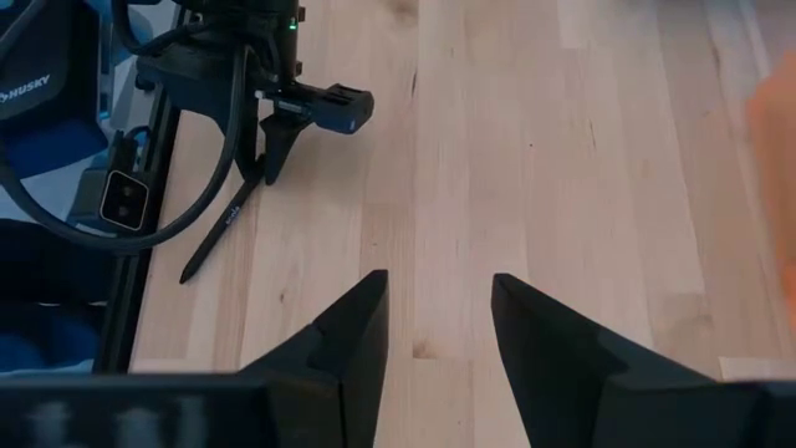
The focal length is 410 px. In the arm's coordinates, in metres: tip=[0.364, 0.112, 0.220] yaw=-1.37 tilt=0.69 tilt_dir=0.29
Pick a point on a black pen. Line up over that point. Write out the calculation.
Black pen: at (236, 204)
Going straight down, the gripper lands at: (430, 336)
Offset right in the image: about -0.170 m
Offset up in the image: about 0.111 m
Image right, in the arm's axes = (cos(yaw), sin(yaw)) = (cos(-1.37), sin(-1.37)) = (0.199, -0.980)
Image up, in the arm's axes = (-sin(yaw), cos(yaw)) = (0.980, 0.199)
Move = offset right * image right + offset up * image up = -0.170 * (0.199, -0.980) + 0.111 * (0.980, 0.199) = (0.075, 0.189) m
New position = tip + move = (0.364, 0.112) + (0.075, 0.189) = (0.439, 0.301) m
Distance to move = sqrt(0.075^2 + 0.189^2) = 0.203 m
Lined up to begin with (within 0.02 m)? 0.203 >= 0.02, so no
